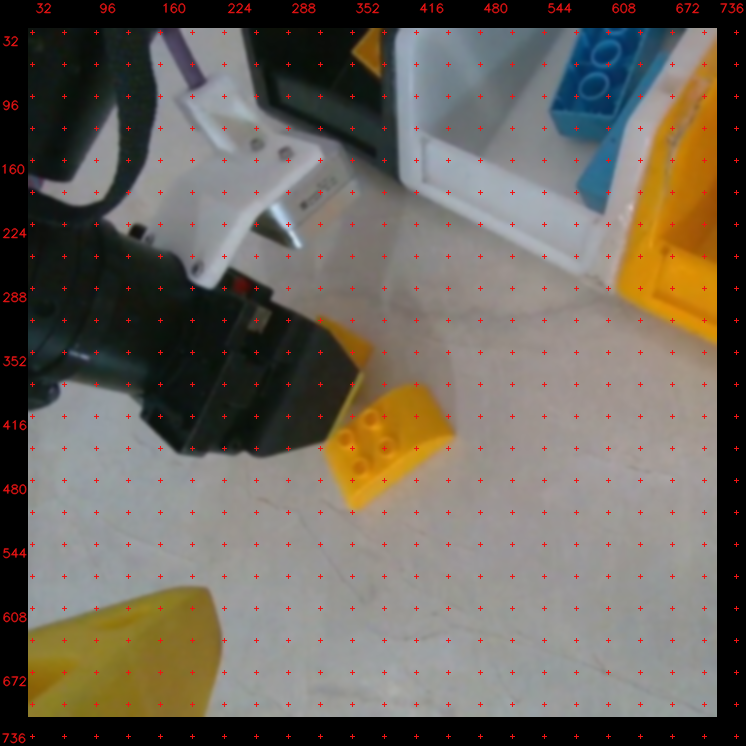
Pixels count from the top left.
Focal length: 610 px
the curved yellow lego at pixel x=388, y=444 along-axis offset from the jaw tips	170 mm.
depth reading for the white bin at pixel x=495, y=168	254 mm.
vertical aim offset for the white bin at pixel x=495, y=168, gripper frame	Up: 42 mm.
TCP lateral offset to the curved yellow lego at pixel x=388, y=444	Left: 34 mm.
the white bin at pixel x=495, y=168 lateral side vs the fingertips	Right.
